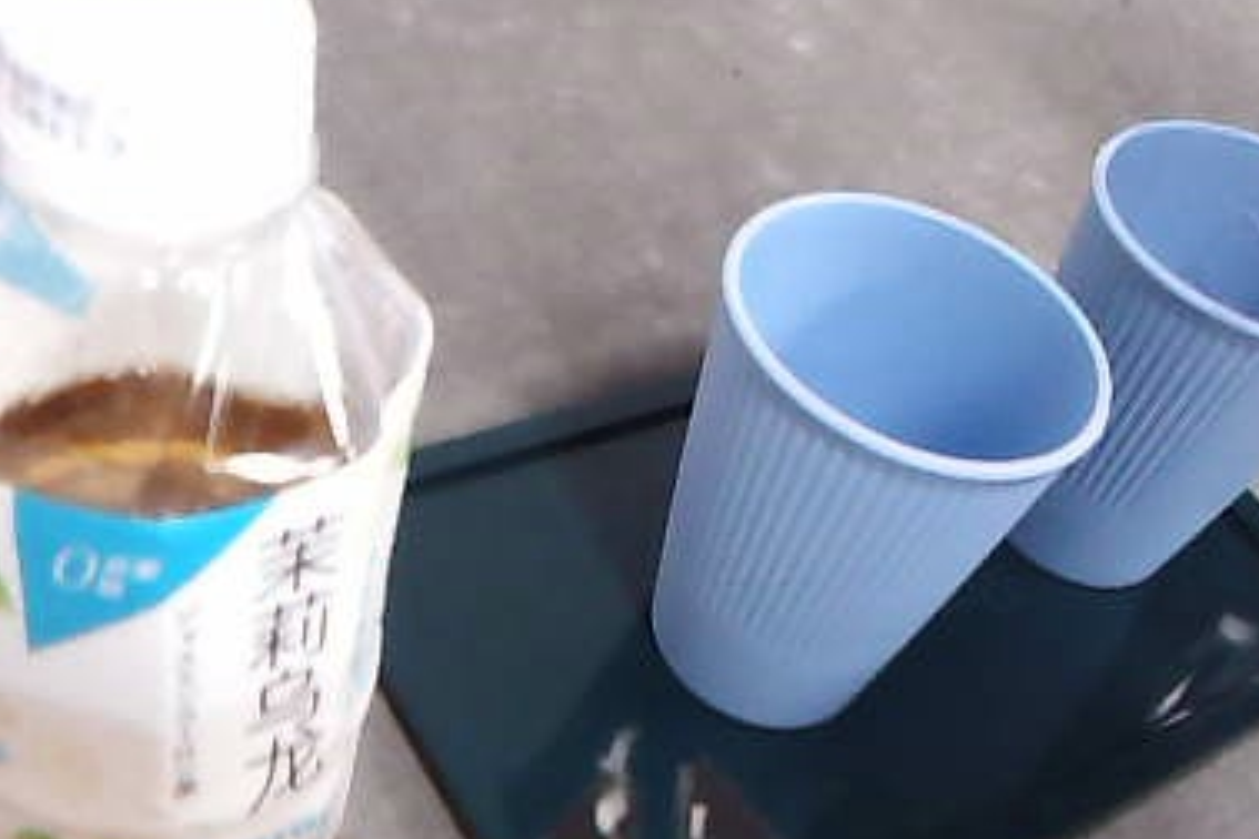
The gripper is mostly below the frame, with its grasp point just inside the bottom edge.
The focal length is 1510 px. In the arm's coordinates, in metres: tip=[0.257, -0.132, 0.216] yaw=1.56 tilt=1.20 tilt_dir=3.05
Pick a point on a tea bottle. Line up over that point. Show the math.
Tea bottle: pixel (148, 521)
Where the gripper would land: below the picture
Error right in the picture: about -0.051 m
Error up in the picture: about 0.039 m
Picture right, in the arm's axes = (cos(yaw), sin(yaw)) = (cos(1.56), sin(1.56)) = (0.011, 1.000)
Picture up, in the arm's axes = (-sin(yaw), cos(yaw)) = (-1.000, 0.011)
Move = error right * picture right + error up * picture up = -0.051 * (0.011, 1.000) + 0.039 * (-1.000, 0.011) = (-0.040, -0.051) m
Target = tip + move = (0.257, -0.132) + (-0.040, -0.051) = (0.217, -0.183) m
Distance to move = sqrt((-0.040)^2 + (-0.051)^2) = 0.065 m
Lined up before moving (within 0.02 m)? 0.065 >= 0.02, so no
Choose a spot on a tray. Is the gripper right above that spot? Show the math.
Tray: pixel (1137, 710)
Where the gripper would land: below the picture
Error right in the picture: about 0.164 m
Error up in the picture: about 0.179 m
Picture right, in the arm's axes = (cos(yaw), sin(yaw)) = (cos(1.56), sin(1.56)) = (0.011, 1.000)
Picture up, in the arm's axes = (-sin(yaw), cos(yaw)) = (-1.000, 0.011)
Move = error right * picture right + error up * picture up = 0.164 * (0.011, 1.000) + 0.179 * (-1.000, 0.011) = (-0.177, 0.166) m
Target = tip + move = (0.257, -0.132) + (-0.177, 0.166) = (0.080, 0.034) m
Distance to move = sqrt((-0.177)^2 + 0.166^2) = 0.243 m
Lined up (within 0.02 m)? 0.243 >= 0.02, so no
